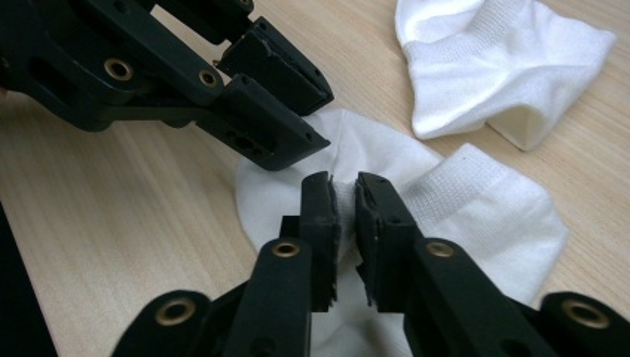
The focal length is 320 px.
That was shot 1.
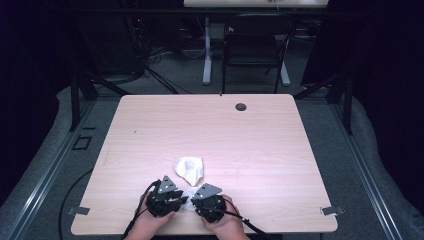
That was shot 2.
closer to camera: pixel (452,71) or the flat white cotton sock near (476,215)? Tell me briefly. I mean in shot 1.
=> The flat white cotton sock near (476,215), I think.
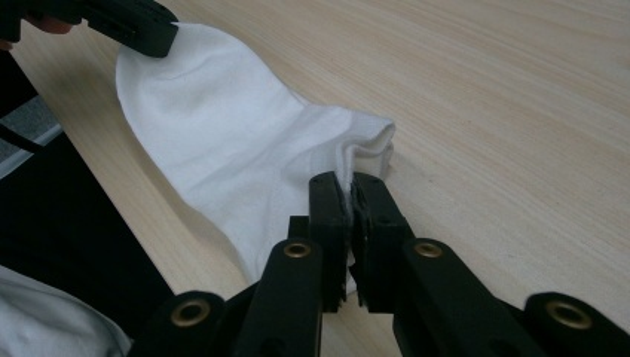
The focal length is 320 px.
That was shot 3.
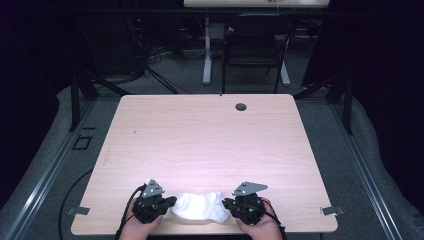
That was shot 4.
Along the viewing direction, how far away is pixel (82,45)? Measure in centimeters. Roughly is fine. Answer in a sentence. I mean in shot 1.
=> Pixel (82,45) sits about 7 cm away.
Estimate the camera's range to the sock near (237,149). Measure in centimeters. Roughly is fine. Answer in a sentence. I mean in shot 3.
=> It's roughly 17 cm from the lens.
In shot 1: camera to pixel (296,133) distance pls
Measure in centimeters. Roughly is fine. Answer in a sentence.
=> I'd estimate 10 cm.
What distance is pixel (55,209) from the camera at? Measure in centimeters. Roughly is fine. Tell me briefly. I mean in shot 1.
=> Looks like 12 cm.
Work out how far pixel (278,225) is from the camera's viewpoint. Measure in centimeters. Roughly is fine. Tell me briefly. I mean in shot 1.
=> About 10 cm.
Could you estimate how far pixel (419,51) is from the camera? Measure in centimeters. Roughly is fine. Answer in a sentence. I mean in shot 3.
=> It's 20 cm away.
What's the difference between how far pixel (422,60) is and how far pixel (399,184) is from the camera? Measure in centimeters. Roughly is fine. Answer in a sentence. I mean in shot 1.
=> Depth difference is 4 cm.
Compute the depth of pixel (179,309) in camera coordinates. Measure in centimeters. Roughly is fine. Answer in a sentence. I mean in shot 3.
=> I'd estimate 6 cm.
